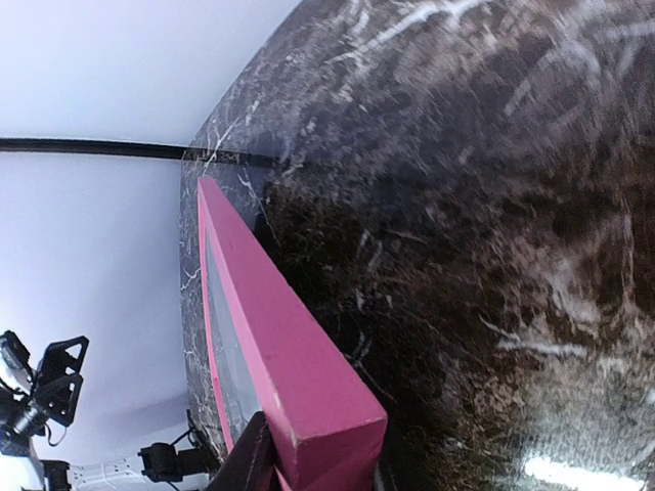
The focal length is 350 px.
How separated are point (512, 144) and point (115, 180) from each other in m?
0.930

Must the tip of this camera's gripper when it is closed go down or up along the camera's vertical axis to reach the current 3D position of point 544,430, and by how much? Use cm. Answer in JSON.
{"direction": "down", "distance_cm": 3.6}

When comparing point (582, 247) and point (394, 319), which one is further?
point (394, 319)

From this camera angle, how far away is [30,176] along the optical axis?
68.9 cm

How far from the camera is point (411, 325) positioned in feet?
0.682

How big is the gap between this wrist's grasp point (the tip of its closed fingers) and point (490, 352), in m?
0.110

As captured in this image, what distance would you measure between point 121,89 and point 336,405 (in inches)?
27.11

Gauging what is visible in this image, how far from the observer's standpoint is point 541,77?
5.18 inches

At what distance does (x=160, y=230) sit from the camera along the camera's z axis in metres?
0.873

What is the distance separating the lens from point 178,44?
437 millimetres

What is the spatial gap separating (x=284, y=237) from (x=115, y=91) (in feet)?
1.626

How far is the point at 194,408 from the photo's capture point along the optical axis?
0.769 meters

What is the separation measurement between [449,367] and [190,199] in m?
0.685

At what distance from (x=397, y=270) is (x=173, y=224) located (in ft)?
2.657

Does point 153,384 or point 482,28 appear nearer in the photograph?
point 482,28

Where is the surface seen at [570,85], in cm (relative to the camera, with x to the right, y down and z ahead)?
(11.5, -7.3, 12.0)

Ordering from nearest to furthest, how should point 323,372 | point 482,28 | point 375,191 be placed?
point 323,372, point 482,28, point 375,191

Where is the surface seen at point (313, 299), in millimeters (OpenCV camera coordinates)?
(-4, 46, 305)

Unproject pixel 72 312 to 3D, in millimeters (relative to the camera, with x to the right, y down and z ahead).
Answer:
(-625, 168, 731)

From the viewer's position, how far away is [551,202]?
0.134 meters

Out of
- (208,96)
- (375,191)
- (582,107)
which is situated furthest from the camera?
(208,96)

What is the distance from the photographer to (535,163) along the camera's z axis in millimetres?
140

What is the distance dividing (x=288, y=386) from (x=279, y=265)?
286mm

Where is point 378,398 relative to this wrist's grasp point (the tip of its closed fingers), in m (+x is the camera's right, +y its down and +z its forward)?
(0.042, 0.056, 0.137)

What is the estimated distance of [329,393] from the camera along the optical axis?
7.3 centimetres

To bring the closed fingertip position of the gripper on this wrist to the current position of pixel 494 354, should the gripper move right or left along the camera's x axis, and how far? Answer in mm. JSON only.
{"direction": "right", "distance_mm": 90}
